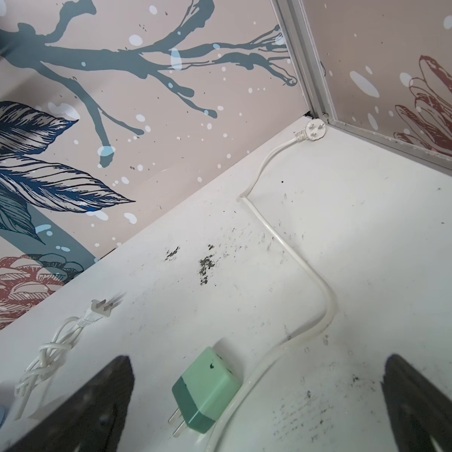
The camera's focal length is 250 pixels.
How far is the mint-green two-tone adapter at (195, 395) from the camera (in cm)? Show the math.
Physical size ≈ 4.5 cm
Endpoints: (177, 379), (219, 416)
Apparent size = √((219 − 177)² + (416 − 379)²) = 56 px
Distance = focal length × physical size ÷ apparent size = 250 × 4.5 ÷ 56 = 20.1 cm
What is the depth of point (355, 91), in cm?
42.5
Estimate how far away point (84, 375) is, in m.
0.318
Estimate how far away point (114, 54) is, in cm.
41.6
